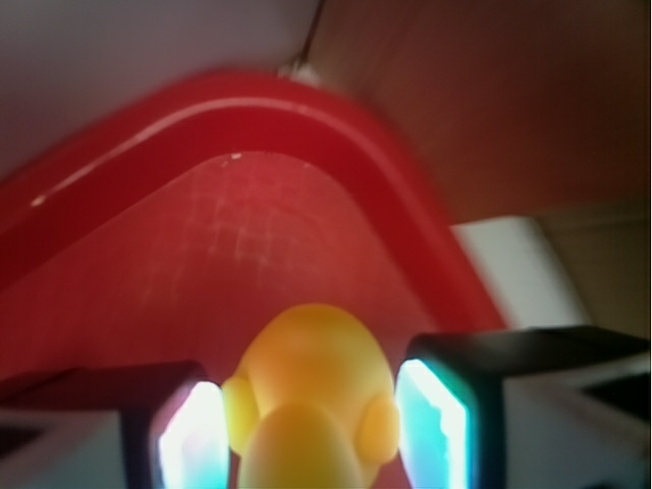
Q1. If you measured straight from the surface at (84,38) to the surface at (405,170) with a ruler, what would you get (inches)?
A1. 3.3 inches

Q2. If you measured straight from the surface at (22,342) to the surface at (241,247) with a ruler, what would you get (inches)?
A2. 2.8 inches

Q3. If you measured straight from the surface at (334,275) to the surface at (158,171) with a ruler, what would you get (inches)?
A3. 2.5 inches

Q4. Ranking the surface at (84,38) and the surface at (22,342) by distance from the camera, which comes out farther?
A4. The surface at (22,342)

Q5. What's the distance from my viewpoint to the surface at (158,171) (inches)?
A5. 3.8 inches

